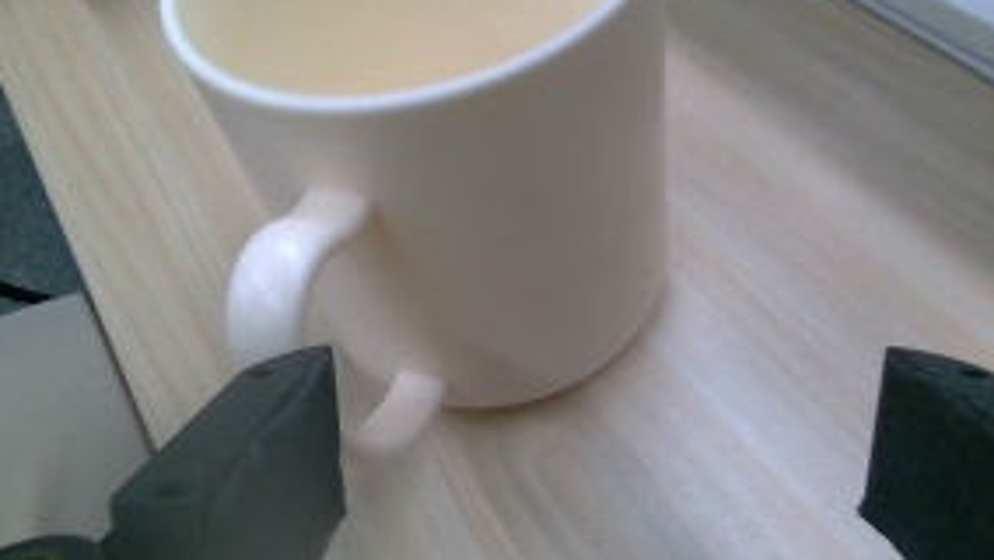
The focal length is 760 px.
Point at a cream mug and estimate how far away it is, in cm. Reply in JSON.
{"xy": [421, 64], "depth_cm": 17.4}
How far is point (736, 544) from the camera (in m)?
0.155
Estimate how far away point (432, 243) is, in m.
0.122
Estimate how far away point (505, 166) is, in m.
0.110
